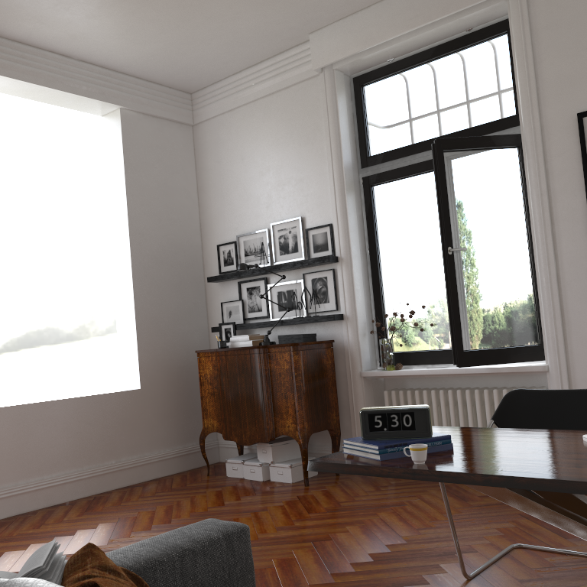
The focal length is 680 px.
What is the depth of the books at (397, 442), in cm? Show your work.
Edge pixels: (343, 446), (451, 442)
Real size ≈ 43.8 cm
Apparent size = √((451 − 343)² + (446 − 442)²) = 108 px
Distance = focal length × real size / apparent size = 680 × 43.8 / 108 = 275.8 cm
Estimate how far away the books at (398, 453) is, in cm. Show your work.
Edge pixels: (343, 449), (451, 450)
Real size ≈ 44.1 cm
Apparent size = √((451 − 343)² + (450 − 449)²) = 108 px
Distance = focal length × real size / apparent size = 680 × 44.1 / 108 = 277.7 cm
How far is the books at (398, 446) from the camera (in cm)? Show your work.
Edge pixels: (343, 446), (452, 444)
Real size ≈ 44.1 cm
Apparent size = √((452 − 343)² + (446 − 444)²) = 109 px
Distance = focal length × real size / apparent size = 680 × 44.1 / 109 = 275.1 cm
